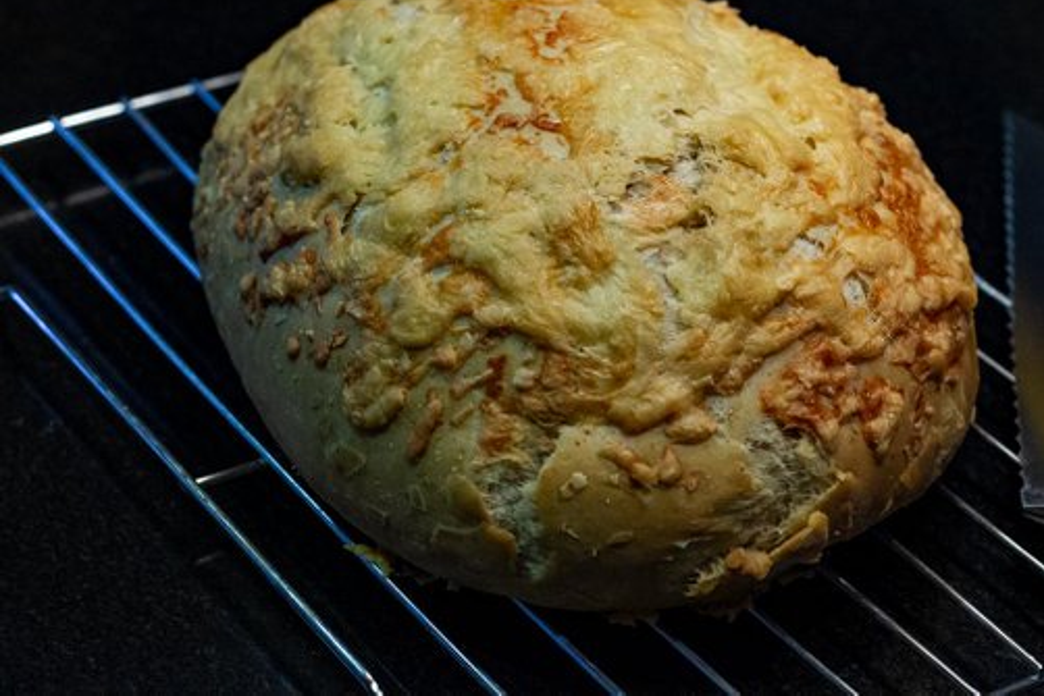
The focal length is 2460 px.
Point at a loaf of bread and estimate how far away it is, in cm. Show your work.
Location: (581, 283)
Endpoints: (206, 152), (968, 420)
Size in pixels = √((968 − 206)² + (420 − 152)²) = 808 px
Actual size ≈ 24.0 cm
Distance = focal length × actual size ÷ size in pixels = 2460 × 24.0 ÷ 808 = 73.1 cm
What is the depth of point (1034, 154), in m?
0.918
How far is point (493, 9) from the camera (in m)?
0.788
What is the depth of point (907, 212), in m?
0.771
